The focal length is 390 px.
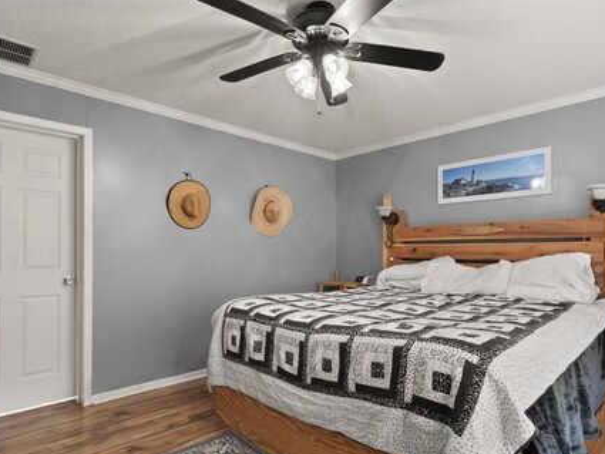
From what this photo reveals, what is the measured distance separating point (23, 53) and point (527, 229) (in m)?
3.91

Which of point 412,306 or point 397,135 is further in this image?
point 397,135

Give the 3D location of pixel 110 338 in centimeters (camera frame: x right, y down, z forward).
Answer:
(-155, 91, 321)

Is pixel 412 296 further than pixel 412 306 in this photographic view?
Yes

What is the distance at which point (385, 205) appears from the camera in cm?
416

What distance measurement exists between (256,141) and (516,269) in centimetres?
283

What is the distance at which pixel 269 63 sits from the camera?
2124 mm

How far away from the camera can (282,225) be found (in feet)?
14.6

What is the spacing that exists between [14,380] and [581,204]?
4.55 meters

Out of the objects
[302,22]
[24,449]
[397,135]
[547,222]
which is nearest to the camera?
[302,22]

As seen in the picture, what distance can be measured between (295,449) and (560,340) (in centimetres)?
140

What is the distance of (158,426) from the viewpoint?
2638 millimetres

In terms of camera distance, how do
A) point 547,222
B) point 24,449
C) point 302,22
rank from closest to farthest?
point 302,22 → point 24,449 → point 547,222

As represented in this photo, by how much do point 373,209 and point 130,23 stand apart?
3.09 m

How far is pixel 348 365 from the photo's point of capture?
5.55ft

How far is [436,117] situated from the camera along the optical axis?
3645mm

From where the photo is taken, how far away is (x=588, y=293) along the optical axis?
2512 mm

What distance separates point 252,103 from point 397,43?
144cm

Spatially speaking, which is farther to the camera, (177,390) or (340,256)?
(340,256)

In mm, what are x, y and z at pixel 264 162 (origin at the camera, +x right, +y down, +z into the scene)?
(-407, -694, 4326)

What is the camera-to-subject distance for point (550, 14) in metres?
2.06

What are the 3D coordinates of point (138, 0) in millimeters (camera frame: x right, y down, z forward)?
(-826, -1149, 2087)

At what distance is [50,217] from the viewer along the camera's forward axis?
3.11 m
